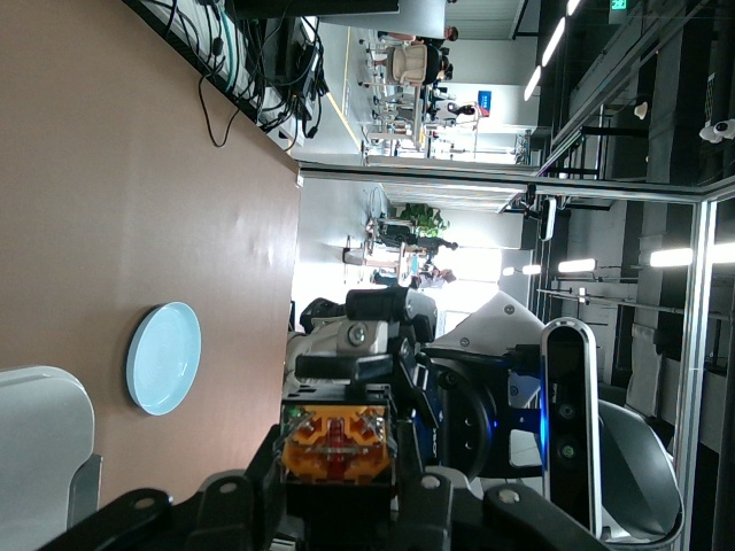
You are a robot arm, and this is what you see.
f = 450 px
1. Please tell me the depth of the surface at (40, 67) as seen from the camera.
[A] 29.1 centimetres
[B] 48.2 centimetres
B
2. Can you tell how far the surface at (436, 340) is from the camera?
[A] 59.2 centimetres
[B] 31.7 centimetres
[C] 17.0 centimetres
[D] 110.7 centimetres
B
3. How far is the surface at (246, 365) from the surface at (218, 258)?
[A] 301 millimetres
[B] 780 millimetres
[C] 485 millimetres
A
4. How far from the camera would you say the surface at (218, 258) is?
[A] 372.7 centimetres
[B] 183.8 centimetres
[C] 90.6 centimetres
C
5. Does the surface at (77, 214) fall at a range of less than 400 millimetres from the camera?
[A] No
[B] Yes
A
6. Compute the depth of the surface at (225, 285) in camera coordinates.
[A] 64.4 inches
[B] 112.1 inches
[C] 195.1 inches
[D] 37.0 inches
D
